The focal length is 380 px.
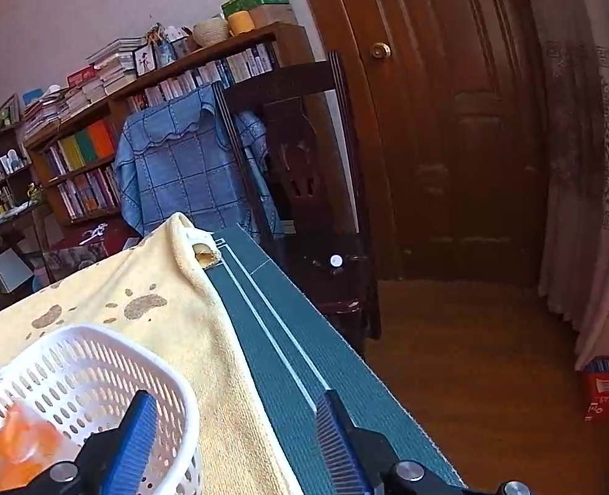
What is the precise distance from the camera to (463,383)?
1016 millimetres

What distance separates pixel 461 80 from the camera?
116.0 cm

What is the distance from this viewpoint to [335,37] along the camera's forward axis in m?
1.229

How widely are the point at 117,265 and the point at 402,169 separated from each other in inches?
46.72

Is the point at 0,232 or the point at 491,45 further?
the point at 0,232

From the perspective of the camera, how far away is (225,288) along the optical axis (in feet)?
1.203

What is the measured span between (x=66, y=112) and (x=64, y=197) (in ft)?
1.883

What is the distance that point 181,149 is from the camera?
1211 mm

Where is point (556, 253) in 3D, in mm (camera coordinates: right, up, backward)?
(867, 19, -1084)

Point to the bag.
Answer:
(23, 443)

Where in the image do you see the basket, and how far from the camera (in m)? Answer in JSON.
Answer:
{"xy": [111, 339], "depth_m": 0.183}

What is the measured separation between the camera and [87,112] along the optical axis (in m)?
1.431

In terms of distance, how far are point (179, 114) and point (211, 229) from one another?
413 mm

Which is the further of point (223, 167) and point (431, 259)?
point (431, 259)

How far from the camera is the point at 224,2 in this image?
1206mm

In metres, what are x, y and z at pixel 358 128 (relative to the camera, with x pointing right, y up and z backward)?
(0.214, 0.447, -1.375)

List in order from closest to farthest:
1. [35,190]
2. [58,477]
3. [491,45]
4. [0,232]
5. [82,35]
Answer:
[58,477] < [491,45] < [82,35] < [0,232] < [35,190]

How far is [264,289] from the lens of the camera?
355 mm

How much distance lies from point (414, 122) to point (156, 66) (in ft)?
3.255
